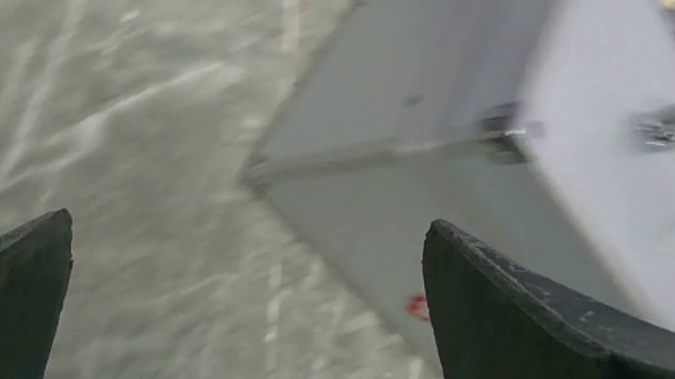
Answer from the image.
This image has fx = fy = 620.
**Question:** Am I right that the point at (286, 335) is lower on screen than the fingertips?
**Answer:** yes

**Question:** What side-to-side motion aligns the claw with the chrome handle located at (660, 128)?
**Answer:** right: 18.0 cm

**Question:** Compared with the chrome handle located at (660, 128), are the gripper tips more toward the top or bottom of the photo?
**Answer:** bottom

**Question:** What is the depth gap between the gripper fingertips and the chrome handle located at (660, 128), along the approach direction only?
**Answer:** approx. 10.6 cm

